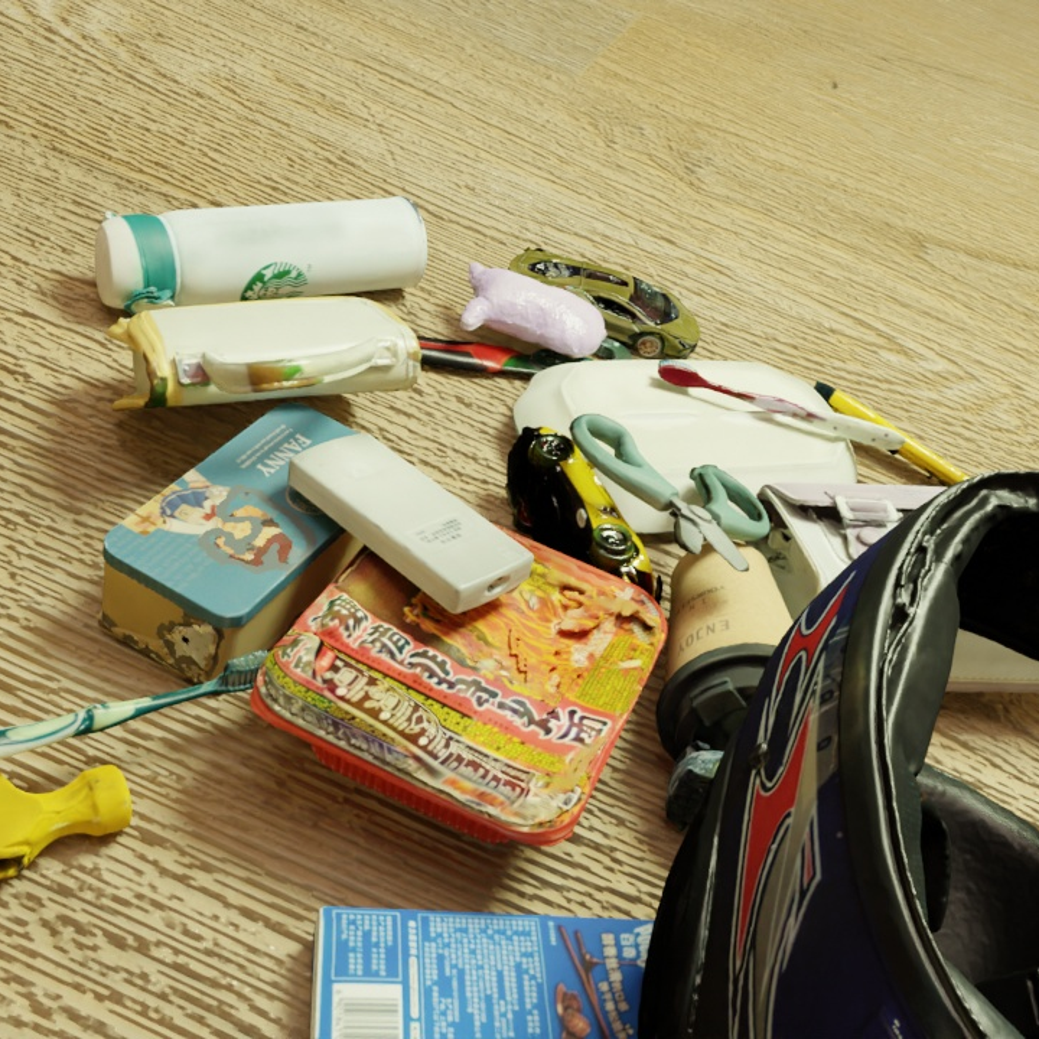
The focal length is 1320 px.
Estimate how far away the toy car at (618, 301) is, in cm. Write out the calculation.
Opposite edges: (528, 248), (685, 358)
Real span across the line of sight ≈ 14.7 cm
Span in pixels = √((685 − 528)² + (358 − 248)²) = 192 px
Depth = focal length × real span ÷ span in pixels = 1320 × 14.7 ÷ 192 = 101.1 cm
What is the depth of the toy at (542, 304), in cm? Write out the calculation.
Opposite edges: (469, 300), (606, 336)
Real span across the line of sight ≈ 10.1 cm
Span in pixels = √((606 − 469)² + (336 − 300)²) = 142 px
Depth = focal length × real span ÷ span in pixels = 1320 × 10.1 ÷ 142 = 93.9 cm
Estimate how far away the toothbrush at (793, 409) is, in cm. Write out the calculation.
Opposite edges: (657, 368), (904, 445)
Real span across the line of sight ≈ 17.9 cm
Span in pixels = √((904 − 657)² + (445 − 368)²) = 259 px
Depth = focal length × real span ÷ span in pixels = 1320 × 17.9 ÷ 259 = 91.2 cm
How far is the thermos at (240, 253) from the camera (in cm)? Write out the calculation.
Opposite edges: (95, 264), (426, 243)
Real span across the line of sight ≈ 22.8 cm
Span in pixels = √((426 − 95)² + (264 − 243)²) = 332 px
Depth = focal length × real span ÷ span in pixels = 1320 × 22.8 ÷ 332 = 90.7 cm
